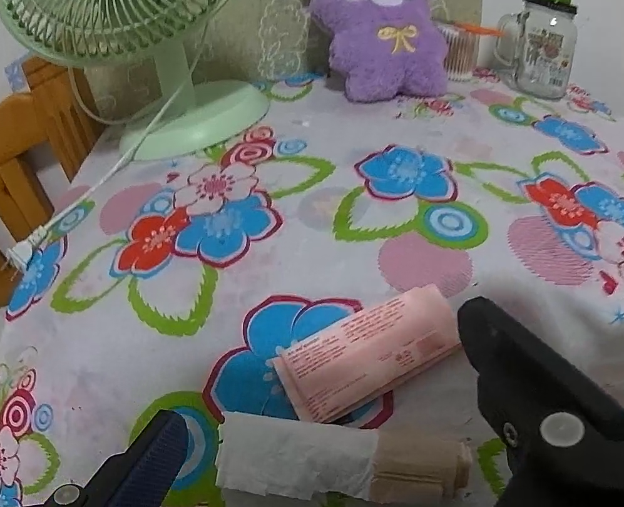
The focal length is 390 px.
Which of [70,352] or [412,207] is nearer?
[70,352]

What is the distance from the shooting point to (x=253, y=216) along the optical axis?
263 millimetres

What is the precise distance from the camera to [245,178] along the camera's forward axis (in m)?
0.301

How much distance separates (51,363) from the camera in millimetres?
188

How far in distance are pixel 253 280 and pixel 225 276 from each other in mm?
18

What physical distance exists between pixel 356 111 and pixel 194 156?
0.548 feet

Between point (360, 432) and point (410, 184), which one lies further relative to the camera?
point (410, 184)

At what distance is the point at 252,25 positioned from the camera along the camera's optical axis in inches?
17.40

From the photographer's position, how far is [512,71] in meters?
0.438

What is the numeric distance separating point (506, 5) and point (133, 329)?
63.0 centimetres

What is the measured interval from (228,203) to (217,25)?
31.3 cm

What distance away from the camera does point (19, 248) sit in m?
0.265

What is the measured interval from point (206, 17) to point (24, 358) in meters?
0.290

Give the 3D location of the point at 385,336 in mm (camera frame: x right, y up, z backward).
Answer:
(33, -38, -171)

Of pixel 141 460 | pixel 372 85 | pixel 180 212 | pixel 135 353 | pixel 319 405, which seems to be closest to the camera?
pixel 141 460

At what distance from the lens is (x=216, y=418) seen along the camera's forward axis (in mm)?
159

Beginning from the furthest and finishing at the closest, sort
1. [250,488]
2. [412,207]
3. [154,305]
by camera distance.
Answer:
[412,207]
[154,305]
[250,488]

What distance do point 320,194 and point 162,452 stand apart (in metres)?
0.212

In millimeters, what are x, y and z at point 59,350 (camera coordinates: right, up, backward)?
(-157, -53, -195)

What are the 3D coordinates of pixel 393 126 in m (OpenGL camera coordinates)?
(0.074, 0.122, -0.347)

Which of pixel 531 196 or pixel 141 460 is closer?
pixel 141 460

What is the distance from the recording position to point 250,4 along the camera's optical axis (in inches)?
16.57

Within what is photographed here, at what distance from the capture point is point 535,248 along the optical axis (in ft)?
0.704
